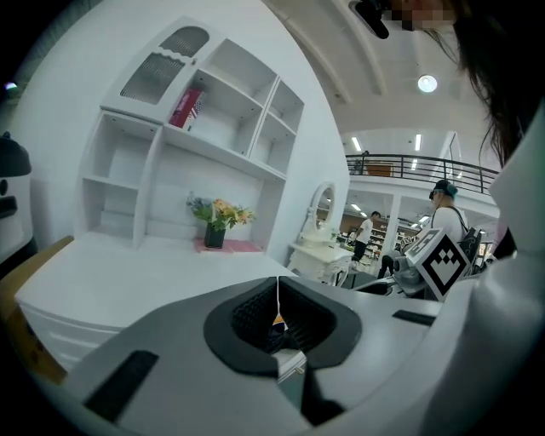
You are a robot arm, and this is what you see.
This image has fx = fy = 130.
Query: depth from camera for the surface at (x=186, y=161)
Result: 60.4 centimetres
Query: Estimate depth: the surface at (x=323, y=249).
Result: 149.4 centimetres
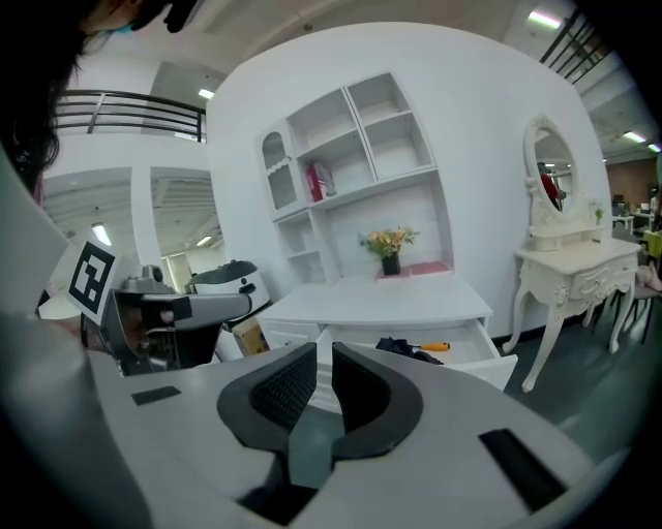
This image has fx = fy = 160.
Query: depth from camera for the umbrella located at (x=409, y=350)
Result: 38.9 centimetres
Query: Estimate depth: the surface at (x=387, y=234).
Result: 70.8 centimetres
